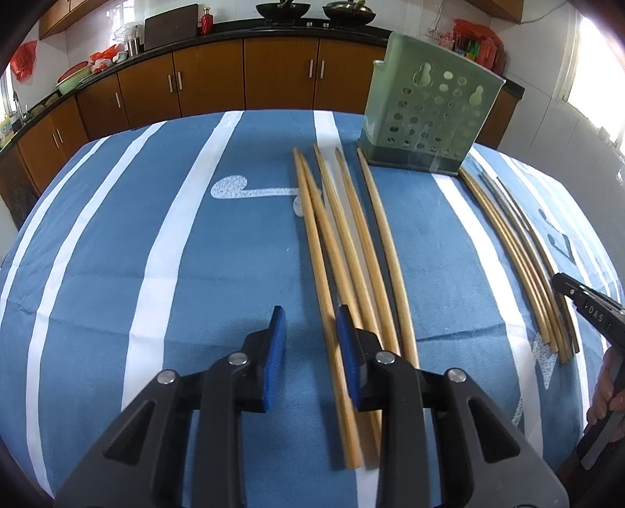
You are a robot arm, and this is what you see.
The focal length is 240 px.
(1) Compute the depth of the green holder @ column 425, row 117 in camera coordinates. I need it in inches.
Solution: 7.5 in
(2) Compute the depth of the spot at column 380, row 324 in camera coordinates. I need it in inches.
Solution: 5.4 in
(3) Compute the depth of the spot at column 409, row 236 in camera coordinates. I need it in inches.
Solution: 7.2 in
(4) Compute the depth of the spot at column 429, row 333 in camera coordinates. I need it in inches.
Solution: 5.3 in
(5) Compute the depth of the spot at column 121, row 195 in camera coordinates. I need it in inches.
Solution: 7.4 in
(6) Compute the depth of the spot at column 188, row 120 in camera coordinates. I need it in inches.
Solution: 11.4 in
